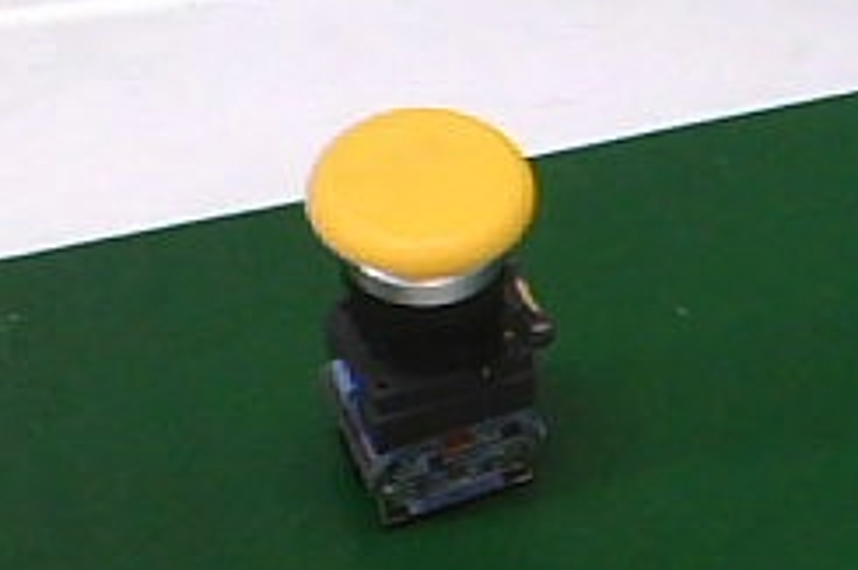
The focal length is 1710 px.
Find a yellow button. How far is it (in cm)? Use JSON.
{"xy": [425, 190], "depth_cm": 27.4}
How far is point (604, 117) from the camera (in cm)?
51.0
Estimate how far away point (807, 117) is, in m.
0.408
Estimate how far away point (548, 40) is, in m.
0.529
